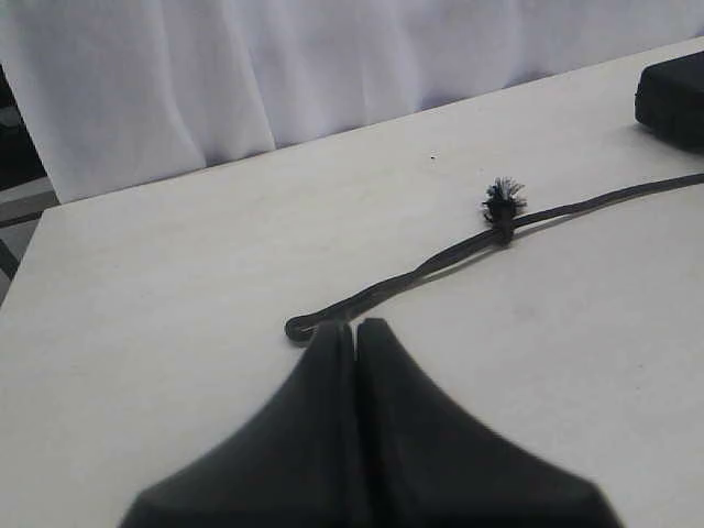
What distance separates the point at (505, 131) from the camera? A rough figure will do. The point at (505, 131) sits about 0.58 meters away.
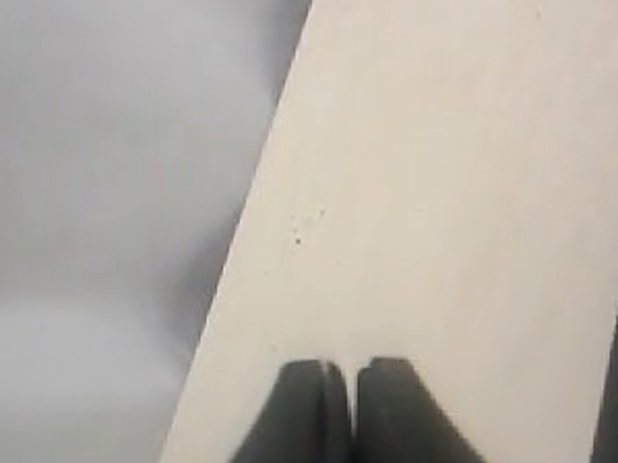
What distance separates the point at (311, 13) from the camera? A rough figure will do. The point at (311, 13) sits about 0.44 meters away.
